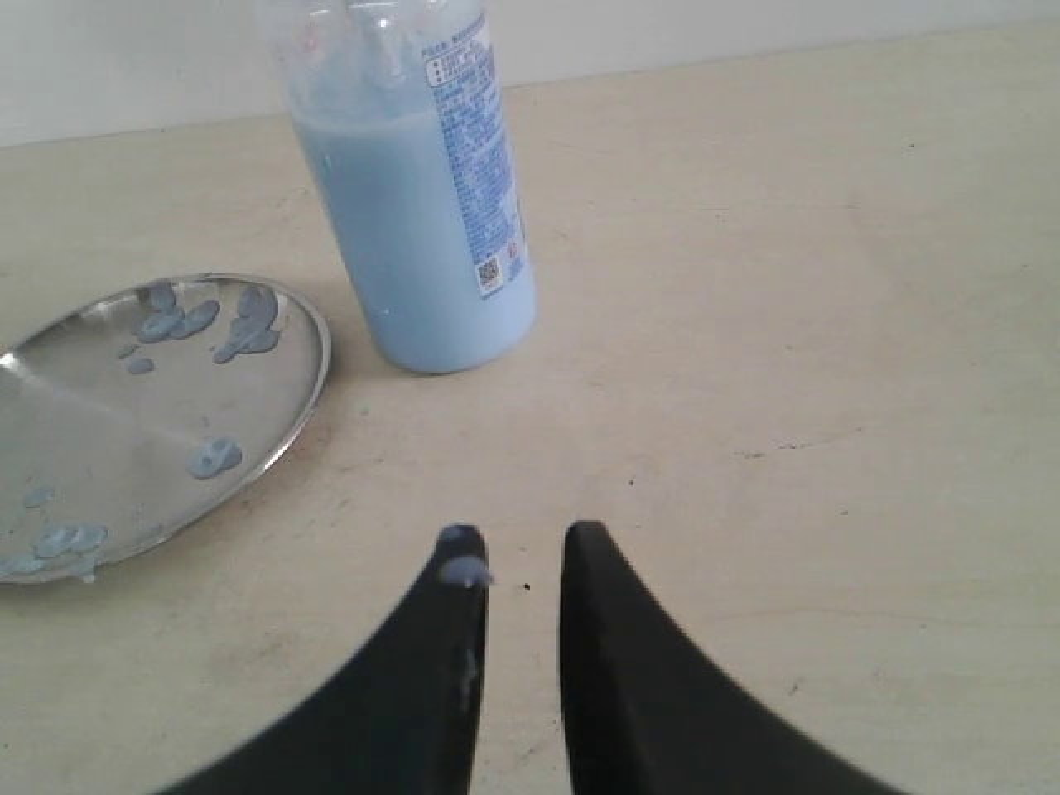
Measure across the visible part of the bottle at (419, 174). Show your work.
Physical size ≈ 8.1 cm
Edge pixels: (320, 193), (510, 157)
Size in pixels = √((510 - 320)² + (193 - 157)²) = 193 px
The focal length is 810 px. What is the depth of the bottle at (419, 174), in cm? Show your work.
Depth = focal length × physical size / size in pixels = 810 × 8.1 / 193 = 34.0 cm
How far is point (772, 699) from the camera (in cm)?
24.7
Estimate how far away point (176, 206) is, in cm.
57.3
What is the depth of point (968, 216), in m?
0.419
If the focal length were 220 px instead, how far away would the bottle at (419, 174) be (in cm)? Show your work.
Depth = focal length × physical size / size in pixels = 220 × 8.1 / 193 = 9.2 cm
